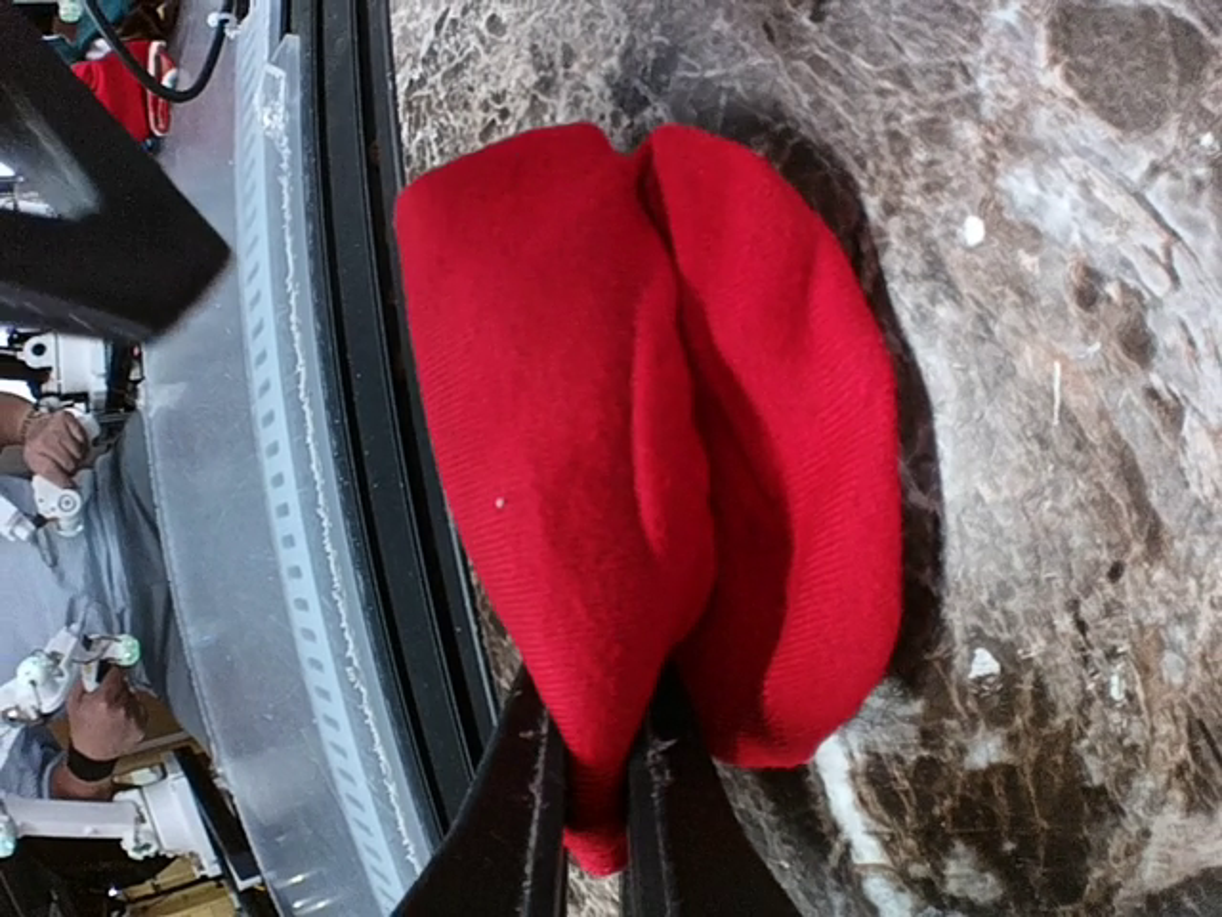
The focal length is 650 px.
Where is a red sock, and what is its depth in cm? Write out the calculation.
Location: (655, 367)
Edge pixels: (464, 540), (892, 388)
Span in pixels = √((892 − 464)² + (540 − 388)²) = 454 px
Real span ≈ 5.0 cm
Depth = focal length × real span ÷ span in pixels = 650 × 5.0 ÷ 454 = 7.2 cm
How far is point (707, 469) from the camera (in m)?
0.072
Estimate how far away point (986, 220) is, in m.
0.057
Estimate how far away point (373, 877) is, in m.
0.214
